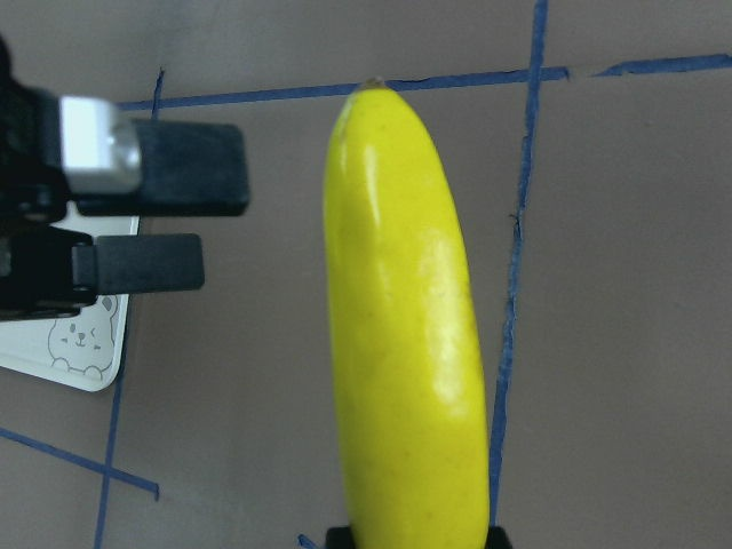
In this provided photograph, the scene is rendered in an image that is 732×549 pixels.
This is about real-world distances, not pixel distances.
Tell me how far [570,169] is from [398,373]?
0.32m

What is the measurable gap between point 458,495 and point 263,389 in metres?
0.39

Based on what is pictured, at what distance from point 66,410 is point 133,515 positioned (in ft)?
0.48

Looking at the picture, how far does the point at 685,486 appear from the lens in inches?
13.44

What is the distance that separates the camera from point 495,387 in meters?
0.40

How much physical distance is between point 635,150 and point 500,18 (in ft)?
0.49

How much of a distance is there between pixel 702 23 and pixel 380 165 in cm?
35.3

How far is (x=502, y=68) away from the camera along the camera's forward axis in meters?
0.42

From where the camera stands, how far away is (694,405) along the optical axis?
0.34 meters

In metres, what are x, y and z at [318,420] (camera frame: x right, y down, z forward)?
(-0.042, 0.128, 0.460)

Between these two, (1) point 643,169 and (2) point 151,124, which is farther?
(1) point 643,169

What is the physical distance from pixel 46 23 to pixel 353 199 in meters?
0.75

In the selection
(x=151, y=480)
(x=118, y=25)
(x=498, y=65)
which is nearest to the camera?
(x=498, y=65)

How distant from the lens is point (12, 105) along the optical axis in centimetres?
11.9

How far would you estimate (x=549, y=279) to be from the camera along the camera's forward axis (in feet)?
1.27

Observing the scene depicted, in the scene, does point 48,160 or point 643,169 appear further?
point 643,169

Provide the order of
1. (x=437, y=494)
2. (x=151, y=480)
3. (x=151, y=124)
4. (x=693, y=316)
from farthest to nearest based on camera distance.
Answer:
(x=151, y=480), (x=693, y=316), (x=151, y=124), (x=437, y=494)

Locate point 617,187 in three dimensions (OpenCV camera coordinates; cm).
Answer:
(17.7, -6.1, 37.4)

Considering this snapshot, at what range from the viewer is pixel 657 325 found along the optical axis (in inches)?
14.03

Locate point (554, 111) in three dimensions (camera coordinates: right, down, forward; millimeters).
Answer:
(140, -121, 397)

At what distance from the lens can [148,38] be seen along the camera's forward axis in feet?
1.94

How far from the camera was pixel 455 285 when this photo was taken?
0.13 metres

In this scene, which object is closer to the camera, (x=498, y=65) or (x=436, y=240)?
(x=436, y=240)
